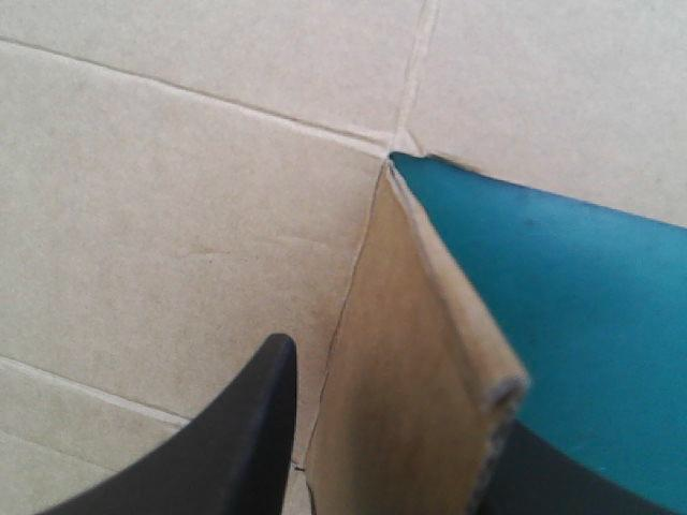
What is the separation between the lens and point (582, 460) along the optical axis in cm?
14.8

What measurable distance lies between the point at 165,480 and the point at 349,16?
0.343 feet

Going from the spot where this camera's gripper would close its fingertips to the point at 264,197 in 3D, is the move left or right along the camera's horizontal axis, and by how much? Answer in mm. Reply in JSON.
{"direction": "left", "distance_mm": 22}

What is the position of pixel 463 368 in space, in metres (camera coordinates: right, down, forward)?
(0.015, 0.017, 0.066)

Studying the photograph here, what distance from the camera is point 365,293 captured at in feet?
0.419

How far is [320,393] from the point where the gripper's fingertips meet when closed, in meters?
0.037

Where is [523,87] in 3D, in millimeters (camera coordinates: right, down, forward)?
(42, -34, 124)

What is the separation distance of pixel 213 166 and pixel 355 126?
0.040 metres

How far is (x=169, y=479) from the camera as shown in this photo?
0.067m

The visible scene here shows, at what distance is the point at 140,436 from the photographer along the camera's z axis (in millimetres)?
171

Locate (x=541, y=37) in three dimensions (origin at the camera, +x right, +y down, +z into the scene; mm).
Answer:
(45, -44, 121)

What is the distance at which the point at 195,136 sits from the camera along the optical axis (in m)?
0.142

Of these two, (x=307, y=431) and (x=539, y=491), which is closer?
(x=539, y=491)

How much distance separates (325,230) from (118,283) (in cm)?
6.6

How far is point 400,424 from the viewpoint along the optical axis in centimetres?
8.5

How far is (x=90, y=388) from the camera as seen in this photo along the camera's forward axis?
0.170 meters

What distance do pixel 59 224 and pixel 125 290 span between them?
0.087 feet

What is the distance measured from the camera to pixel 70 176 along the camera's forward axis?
0.152 meters

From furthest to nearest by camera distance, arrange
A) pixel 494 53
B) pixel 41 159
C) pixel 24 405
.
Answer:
pixel 24 405, pixel 41 159, pixel 494 53

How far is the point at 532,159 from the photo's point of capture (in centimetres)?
12.8

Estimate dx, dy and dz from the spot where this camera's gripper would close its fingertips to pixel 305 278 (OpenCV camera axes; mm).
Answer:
(-12, -19, 24)

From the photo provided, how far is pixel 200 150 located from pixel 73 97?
0.038 meters

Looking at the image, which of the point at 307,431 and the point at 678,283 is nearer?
the point at 678,283

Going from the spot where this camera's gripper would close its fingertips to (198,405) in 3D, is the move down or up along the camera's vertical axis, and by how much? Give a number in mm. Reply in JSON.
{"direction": "down", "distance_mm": 21}

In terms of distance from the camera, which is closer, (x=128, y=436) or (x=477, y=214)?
(x=477, y=214)

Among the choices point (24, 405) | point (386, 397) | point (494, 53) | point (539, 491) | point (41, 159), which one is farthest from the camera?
point (24, 405)

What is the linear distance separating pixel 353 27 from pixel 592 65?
0.055 meters
